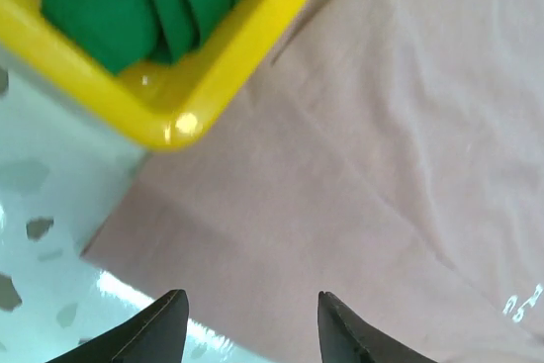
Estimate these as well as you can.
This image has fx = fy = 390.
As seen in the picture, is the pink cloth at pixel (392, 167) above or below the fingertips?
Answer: above
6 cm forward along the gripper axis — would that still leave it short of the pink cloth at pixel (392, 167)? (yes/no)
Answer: yes
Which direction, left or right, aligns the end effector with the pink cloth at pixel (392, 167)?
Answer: right
